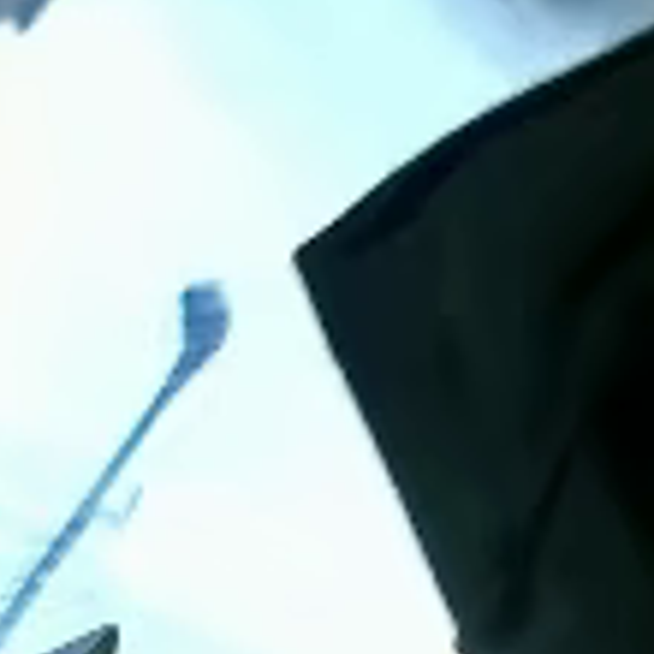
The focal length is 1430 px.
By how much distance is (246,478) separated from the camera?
0.234 metres

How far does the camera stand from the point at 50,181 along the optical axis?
198 mm

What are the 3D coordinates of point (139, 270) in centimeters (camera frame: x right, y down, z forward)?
(-2.7, -0.8, 21.1)

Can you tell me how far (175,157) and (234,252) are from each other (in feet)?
0.061

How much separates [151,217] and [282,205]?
2.2 cm

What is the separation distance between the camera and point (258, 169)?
0.711ft

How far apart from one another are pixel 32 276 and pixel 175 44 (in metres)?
0.038

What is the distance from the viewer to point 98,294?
0.208 meters

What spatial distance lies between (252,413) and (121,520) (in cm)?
2.7

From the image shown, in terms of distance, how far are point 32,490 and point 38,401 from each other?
0.014m

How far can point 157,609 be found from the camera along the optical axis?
0.232 metres

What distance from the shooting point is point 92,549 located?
0.726 feet

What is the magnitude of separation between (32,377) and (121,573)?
0.039 metres

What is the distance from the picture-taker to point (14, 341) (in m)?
0.203

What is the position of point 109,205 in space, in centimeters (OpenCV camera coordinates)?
(-3.0, -1.7, 20.4)

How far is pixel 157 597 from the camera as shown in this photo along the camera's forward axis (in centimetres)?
23.2

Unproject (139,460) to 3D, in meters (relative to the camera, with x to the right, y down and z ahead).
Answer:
(-0.029, 0.021, 0.221)

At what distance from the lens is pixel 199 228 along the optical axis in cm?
21.4
